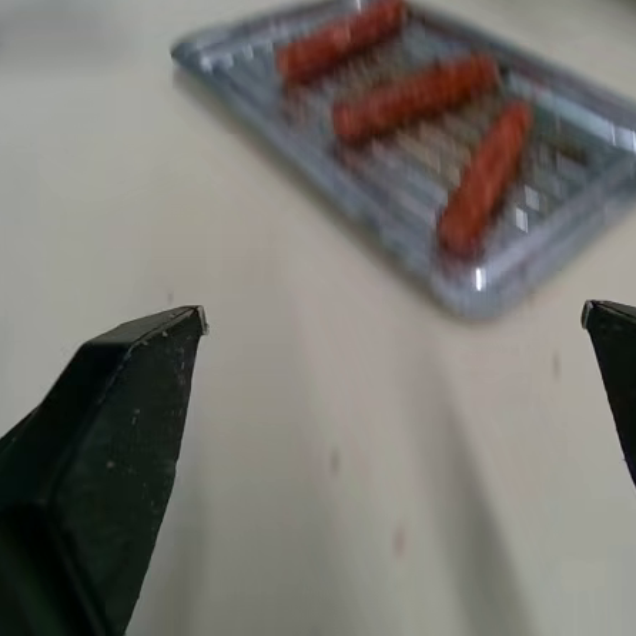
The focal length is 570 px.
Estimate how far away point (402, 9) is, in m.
0.338
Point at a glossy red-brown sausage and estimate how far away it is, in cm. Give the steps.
Position in the image: (488, 176)
Endpoints: (466, 167), (507, 188)
Apparent size = √((507 - 466)² + (188 - 167)²) = 46 px
True size ≈ 1.9 cm
Depth = focal length × true size / apparent size = 570 × 1.9 / 46 = 23.5 cm
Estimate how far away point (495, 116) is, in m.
0.283
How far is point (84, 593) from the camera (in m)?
0.060
